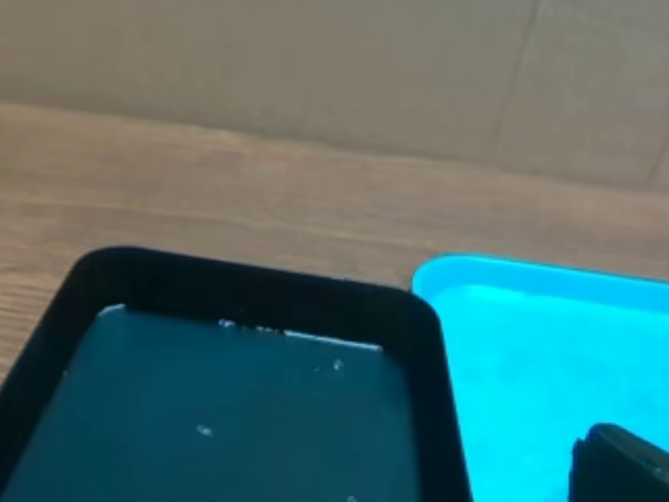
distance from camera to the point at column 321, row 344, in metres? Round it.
approximately 0.37 metres

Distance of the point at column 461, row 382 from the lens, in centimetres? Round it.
approximately 37 centimetres

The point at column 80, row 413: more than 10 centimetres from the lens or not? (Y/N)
Y

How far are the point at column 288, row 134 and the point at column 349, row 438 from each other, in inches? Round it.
approximately 14 inches

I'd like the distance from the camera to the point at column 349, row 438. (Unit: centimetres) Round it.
approximately 32 centimetres

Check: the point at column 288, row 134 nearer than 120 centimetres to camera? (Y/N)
Y

